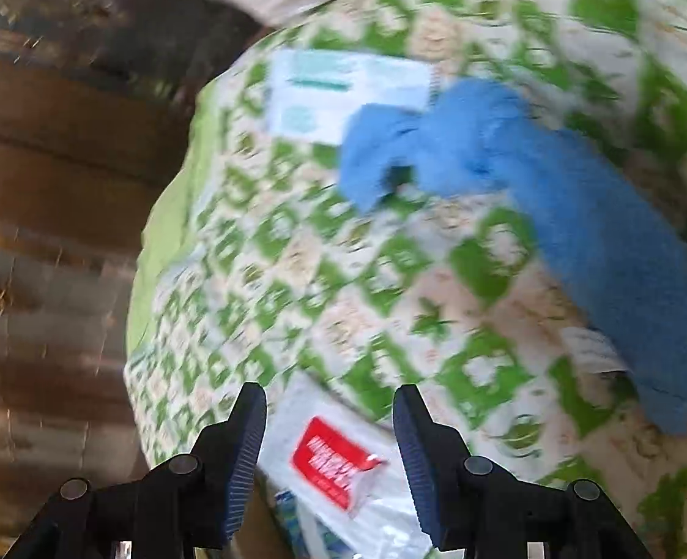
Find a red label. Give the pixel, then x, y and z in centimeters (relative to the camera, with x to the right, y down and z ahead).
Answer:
(332, 462), at (-0.6, 10.7, 20.3)

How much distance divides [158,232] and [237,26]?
0.581 metres

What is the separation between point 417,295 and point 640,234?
0.119 metres

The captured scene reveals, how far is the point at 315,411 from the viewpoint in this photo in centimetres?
22.6

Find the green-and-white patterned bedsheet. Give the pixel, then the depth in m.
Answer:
(454, 333), 0.178 m

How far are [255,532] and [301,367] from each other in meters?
0.125

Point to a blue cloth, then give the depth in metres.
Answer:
(545, 210), 0.132 metres

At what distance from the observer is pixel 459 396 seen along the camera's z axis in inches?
6.71

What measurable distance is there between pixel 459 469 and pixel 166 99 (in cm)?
90.1

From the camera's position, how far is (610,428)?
116mm

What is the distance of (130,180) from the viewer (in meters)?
0.790

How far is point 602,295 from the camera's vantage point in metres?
0.111

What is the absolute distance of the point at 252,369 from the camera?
280 mm

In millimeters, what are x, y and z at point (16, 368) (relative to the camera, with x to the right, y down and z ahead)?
(-1121, 282, 903)

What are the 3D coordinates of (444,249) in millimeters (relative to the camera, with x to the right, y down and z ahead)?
(52, -16, 191)

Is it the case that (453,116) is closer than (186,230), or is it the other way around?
(453,116)

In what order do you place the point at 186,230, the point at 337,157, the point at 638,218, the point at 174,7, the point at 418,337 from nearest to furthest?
the point at 638,218 → the point at 418,337 → the point at 337,157 → the point at 186,230 → the point at 174,7

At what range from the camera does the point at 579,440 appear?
12.4 cm

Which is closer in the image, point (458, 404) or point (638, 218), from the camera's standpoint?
point (638, 218)

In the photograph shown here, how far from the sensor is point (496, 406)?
0.511 feet
